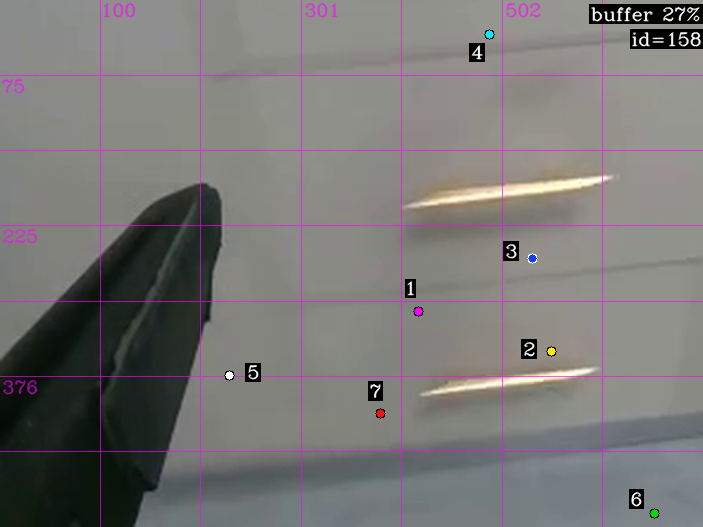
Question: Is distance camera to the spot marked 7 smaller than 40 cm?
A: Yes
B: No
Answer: B: No

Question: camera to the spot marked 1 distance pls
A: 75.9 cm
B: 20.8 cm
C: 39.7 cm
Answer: A: 75.9 cm

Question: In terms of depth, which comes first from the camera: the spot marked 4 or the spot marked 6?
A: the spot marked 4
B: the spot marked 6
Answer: A: the spot marked 4

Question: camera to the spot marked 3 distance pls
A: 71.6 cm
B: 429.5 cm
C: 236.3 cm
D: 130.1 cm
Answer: A: 71.6 cm

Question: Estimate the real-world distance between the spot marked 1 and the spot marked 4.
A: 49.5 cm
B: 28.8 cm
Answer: B: 28.8 cm

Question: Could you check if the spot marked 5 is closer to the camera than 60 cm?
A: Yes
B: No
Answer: B: No

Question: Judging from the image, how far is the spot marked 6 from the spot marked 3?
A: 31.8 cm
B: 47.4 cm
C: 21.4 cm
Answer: A: 31.8 cm

